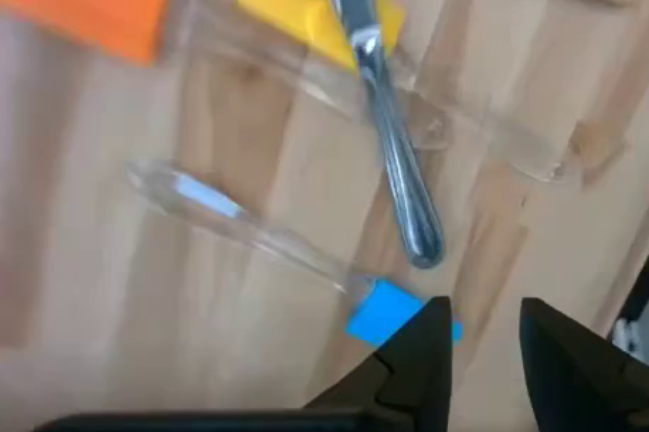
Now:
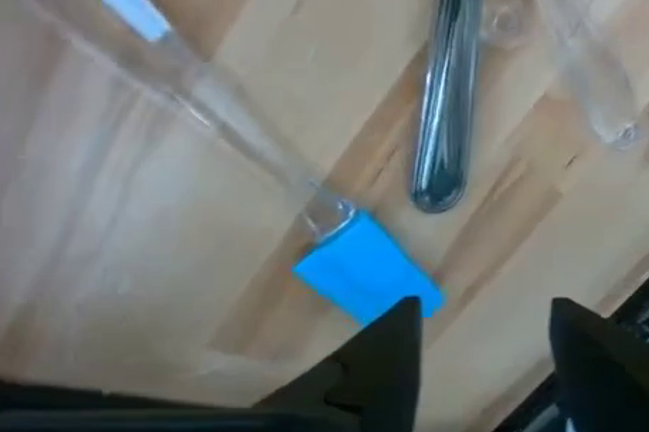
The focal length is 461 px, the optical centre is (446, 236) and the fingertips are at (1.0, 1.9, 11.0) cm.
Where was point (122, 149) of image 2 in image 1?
[228, 280]
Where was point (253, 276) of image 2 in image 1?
[322, 342]
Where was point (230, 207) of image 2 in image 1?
[297, 300]
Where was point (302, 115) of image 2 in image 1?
[326, 232]
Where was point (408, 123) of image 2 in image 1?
[392, 215]
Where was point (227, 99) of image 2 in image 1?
[280, 235]
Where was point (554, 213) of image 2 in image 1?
[528, 243]
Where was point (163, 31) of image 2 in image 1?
[237, 210]
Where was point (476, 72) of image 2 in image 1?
[425, 170]
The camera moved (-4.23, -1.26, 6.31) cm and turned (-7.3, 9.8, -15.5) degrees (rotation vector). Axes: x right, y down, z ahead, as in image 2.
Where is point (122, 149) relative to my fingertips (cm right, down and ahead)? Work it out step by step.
Match in image 1: (228, 280)
Lens distortion: small
Without the rotation = (228, 280) rotated by (7.3, -9.8, 15.5) degrees = (125, 145)
Disparity in y = 145 − 149 = -4 px, too small to triangulate
Estimated depth ≈ 11.7 cm
Right of the camera = (x − centre x) × depth / focal length = (122 − 446) × 11.7 / 461 = -8.2 cm
Down from the camera = (y − centre y) × depth / focal length = (149 − 236) × 11.7 / 461 = -2.2 cm
From the fingertips = (right, down, depth) − fingertips = (-8.2, -2.2, 11.7) − (1.0, 1.9, 11.0) = (-9.2, -4.1, 0.7) cm
Between the fingers? no
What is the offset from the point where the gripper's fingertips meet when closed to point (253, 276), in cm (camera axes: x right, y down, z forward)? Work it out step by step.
Match in image 1: (322, 342)
Lens distortion: small
Without the rotation = (322, 342) rotated by (7.3, -9.8, 15.5) degrees = (219, 238)
Disparity in y = 238 − 276 = -38 px
Pixels from centre = 238 − 236 = 2 px
Depth = (focal length × move down − pixels from centre × move ahead) / disparity = (461 × (-1.26) − 2 × 6.31) / (-38) = (-580.86 − 12.62) / (-38) = -593.48 / (-38) = 15.6 cm
Right of the camera = (x − centre x) × depth / focal length = (253 − 446) × 15.6 / 461 = -6.5 cm
Down from the camera = (y − centre y) × depth / focal length = (276 − 236) × 15.6 / 461 = 1.4 cm
From the fingertips = (right, down, depth) − fingertips = (-6.5, 1.4, 15.6) − (1.0, 1.9, 11.0) = (-7.5, -0.5, 4.6) cm
Between the fingers? no
